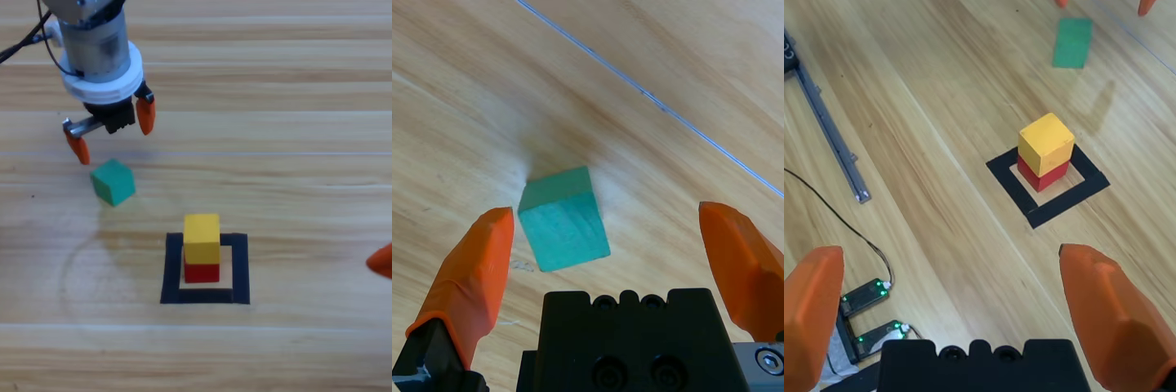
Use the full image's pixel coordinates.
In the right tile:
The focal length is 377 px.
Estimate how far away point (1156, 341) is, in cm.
9.4
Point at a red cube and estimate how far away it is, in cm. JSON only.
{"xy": [1050, 178], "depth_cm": 41.8}
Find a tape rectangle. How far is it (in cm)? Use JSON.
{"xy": [1047, 216], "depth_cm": 42.3}
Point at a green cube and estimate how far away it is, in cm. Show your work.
Location: (1072, 43)
Edge pixels: (1056, 40), (1089, 45)
Span in pixels = √((1089 - 1056)² + (45 - 40)²) = 33 px
Actual span ≈ 3.8 cm
Depth = focal length × actual span / span in pixels = 377 × 3.8 / 33 = 43.4 cm
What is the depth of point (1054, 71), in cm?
48.6
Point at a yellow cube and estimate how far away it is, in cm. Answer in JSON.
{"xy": [1046, 141], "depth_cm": 36.5}
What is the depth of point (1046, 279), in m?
0.400
